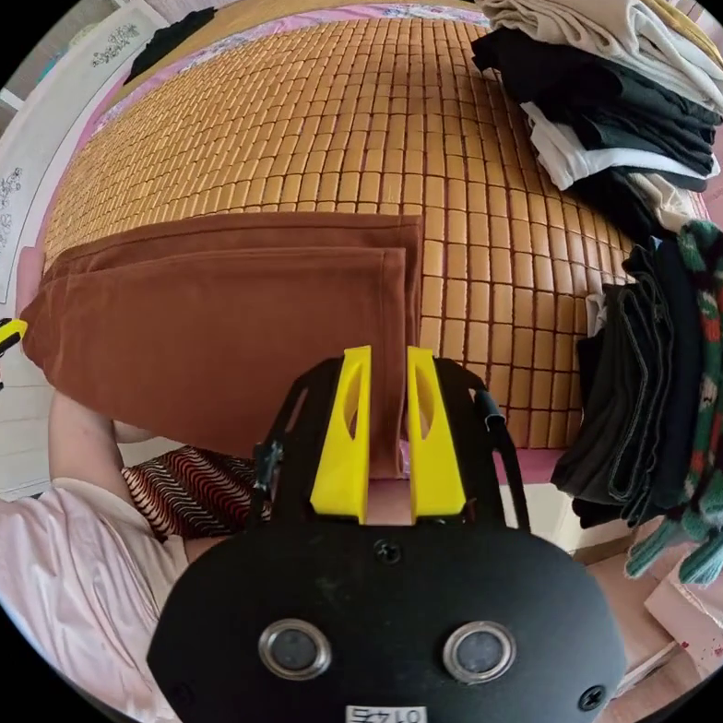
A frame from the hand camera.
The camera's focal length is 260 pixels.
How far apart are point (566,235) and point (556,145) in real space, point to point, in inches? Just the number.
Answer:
3.9
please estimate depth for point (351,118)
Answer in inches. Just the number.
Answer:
9.4
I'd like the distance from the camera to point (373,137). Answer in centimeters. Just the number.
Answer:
23.4
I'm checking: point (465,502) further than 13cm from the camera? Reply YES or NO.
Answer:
NO
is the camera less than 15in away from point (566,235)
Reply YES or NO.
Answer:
YES
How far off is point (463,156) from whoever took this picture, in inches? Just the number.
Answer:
8.6
